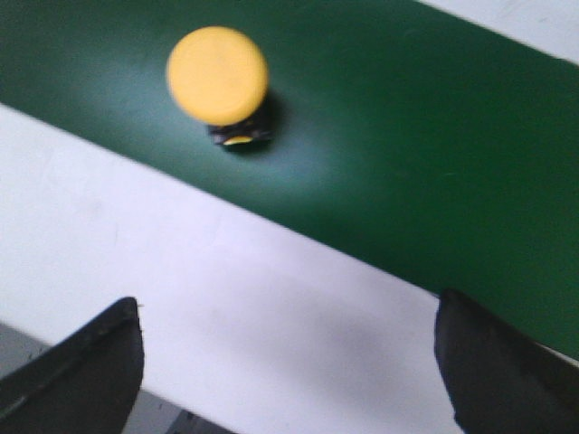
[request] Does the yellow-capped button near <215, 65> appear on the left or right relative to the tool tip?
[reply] left
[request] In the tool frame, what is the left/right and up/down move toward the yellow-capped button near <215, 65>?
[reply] 31 millimetres to the left; 61 millimetres up
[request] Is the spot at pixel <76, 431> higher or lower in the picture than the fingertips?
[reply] lower
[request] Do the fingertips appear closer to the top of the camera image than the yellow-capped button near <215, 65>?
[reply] no
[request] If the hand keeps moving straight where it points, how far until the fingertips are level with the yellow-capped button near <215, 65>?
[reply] 83 millimetres
